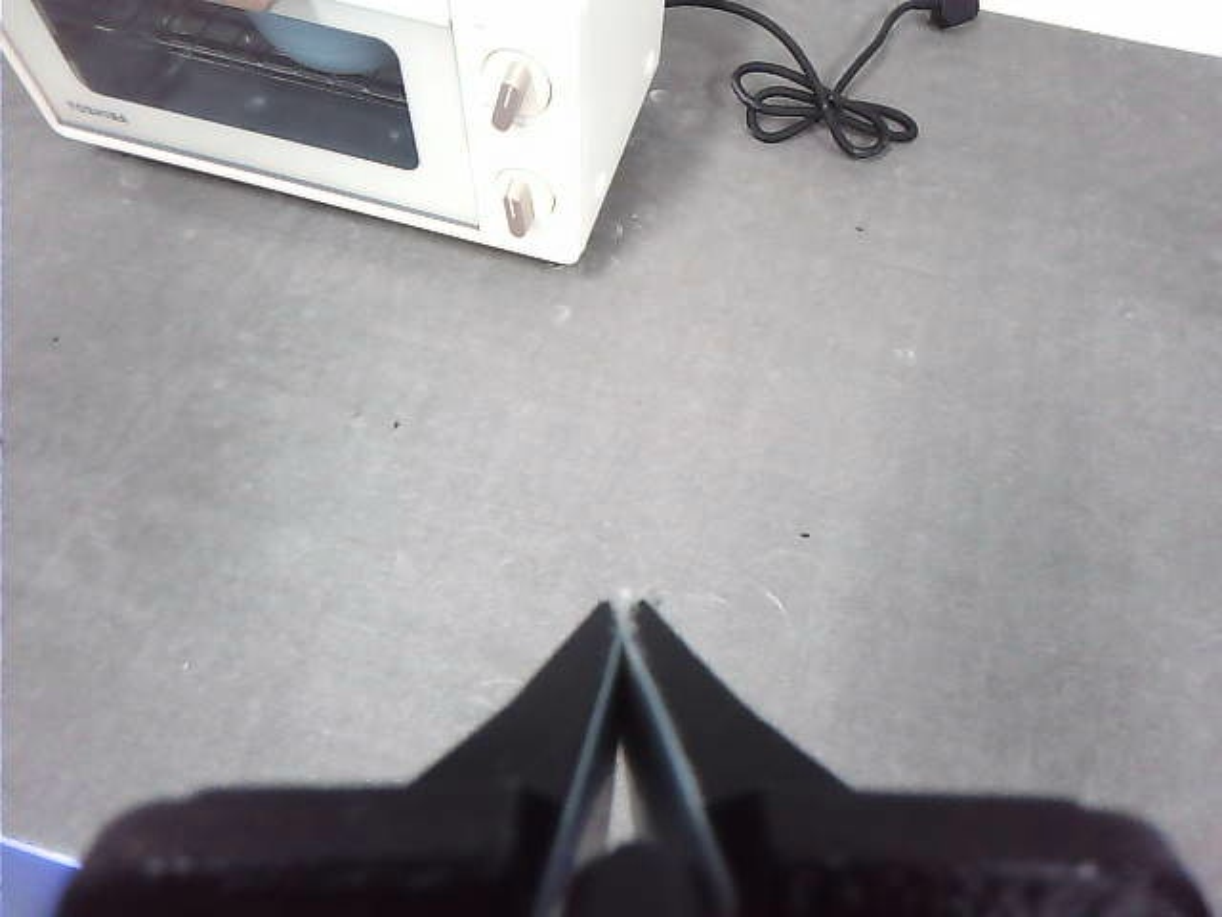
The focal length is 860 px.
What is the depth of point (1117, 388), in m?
0.552
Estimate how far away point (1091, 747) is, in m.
0.443
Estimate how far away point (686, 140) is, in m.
0.641
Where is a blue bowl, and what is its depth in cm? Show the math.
Pixel: (316, 46)
Edges: (260, 33), (388, 64)
Size in pixels = sqrt((388 - 260)^2 + (64 - 33)^2) = 132 px
Actual size ≈ 7.2 cm
Distance from the camera = focal length * actual size / size in pixels = 860 * 7.2 / 132 = 46.9 cm
